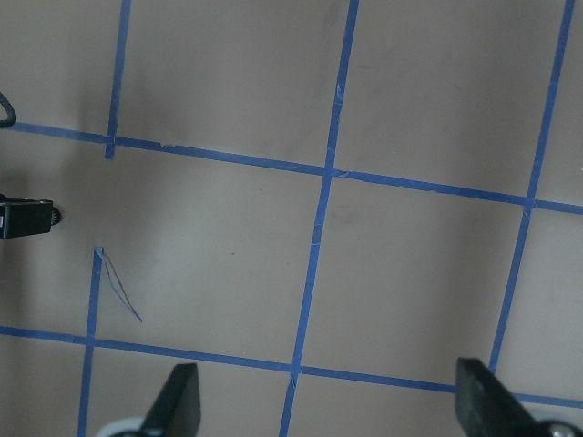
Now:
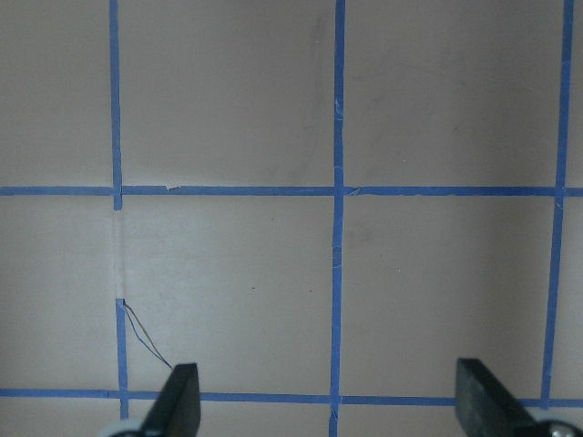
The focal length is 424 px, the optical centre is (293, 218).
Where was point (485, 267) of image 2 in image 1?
[452, 262]
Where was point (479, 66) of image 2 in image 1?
[475, 73]
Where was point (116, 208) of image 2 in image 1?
[107, 157]
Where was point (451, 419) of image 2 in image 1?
[400, 399]
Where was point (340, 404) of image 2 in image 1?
[300, 374]
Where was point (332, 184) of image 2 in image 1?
[322, 164]
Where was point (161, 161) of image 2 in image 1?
[159, 117]
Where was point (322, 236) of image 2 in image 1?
[305, 213]
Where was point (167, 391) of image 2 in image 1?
on the gripper
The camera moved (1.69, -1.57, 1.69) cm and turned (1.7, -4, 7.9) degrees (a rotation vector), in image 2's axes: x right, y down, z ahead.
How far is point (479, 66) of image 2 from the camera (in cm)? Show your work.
Match in image 1: (475, 73)
Lens distortion: small
Corrected for the turn = (475, 73) rotated by (-1.7, 4, -7.9) degrees = (487, 57)
Parallax in y = 57 - 66 = -9 px, too small to triangulate
Estimated depth ≈ 44.6 cm
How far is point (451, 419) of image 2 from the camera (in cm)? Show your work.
Match in image 1: (400, 399)
Lens distortion: small
Corrected for the turn = (400, 399) rotated by (-1.7, 4, -7.9) degrees = (459, 399)
Parallax in y = 399 - 419 = -20 px
Pixels from centre = 399 - 218 = 181 px
Depth = (focal length * move down - pixels from centre * move ahead) / parallax = (424 * (-1.57) - 181 * 1.69) / (-20) = (-665.68 - 305.89) / (-20) = -971.57 / (-20) = 48.6 cm
